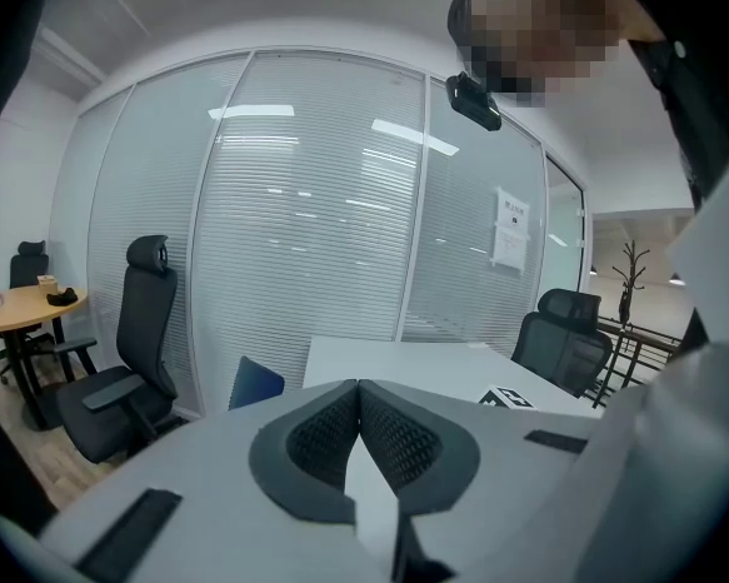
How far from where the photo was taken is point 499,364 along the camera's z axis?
748mm

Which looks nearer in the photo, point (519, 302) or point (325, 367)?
point (325, 367)

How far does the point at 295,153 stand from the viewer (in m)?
0.663

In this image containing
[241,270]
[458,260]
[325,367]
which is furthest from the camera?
[458,260]

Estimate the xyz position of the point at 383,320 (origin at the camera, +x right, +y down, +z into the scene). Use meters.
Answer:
(0.085, 0.133, 0.846)

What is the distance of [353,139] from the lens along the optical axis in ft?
2.269

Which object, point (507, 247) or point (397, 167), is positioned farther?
point (507, 247)

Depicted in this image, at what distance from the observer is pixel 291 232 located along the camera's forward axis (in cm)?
72.1

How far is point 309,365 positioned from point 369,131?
997 mm

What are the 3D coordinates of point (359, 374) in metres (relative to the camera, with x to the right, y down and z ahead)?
(-0.015, 0.276, 0.596)

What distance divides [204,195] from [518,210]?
162.4 cm

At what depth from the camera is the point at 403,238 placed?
0.801 m

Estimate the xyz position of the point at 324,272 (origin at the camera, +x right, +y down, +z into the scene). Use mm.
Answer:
(-166, -81, 769)

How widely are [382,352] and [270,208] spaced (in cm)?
75.5

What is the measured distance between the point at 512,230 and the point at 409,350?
0.881 m

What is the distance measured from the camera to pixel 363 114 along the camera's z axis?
674 millimetres

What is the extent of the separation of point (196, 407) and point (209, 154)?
129.2 cm

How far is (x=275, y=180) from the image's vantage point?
0.671 metres

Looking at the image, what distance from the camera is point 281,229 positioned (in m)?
0.712

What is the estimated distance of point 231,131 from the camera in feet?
1.919

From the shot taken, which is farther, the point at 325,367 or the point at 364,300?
the point at 364,300

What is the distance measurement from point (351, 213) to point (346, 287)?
31.2cm

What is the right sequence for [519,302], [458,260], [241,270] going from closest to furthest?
[241,270]
[458,260]
[519,302]
